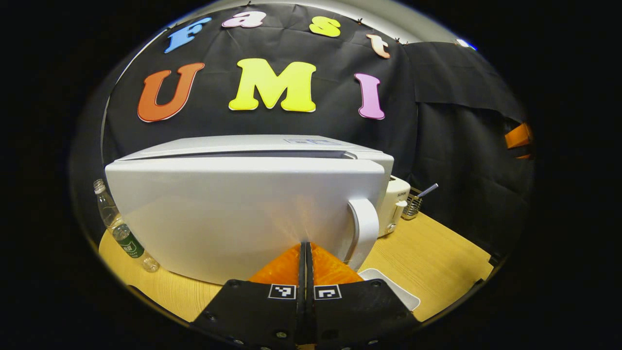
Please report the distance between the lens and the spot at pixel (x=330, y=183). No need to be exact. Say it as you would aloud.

One hundred twenty-two millimetres.

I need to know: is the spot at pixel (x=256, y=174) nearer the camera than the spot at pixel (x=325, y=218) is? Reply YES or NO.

YES.

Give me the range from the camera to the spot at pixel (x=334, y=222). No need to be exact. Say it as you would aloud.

One hundred thirty-six millimetres.

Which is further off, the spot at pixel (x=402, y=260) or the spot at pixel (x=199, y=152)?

The spot at pixel (x=402, y=260).

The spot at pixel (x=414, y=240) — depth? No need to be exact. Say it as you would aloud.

Three hundred fifteen millimetres.

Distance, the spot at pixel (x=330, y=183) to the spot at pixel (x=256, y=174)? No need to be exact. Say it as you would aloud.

Fifty-seven millimetres.

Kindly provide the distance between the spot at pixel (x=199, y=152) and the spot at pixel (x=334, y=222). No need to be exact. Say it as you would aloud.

One hundred forty-nine millimetres.

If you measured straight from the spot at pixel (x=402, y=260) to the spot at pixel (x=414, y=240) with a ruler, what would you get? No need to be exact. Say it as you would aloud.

Ninety-eight millimetres.

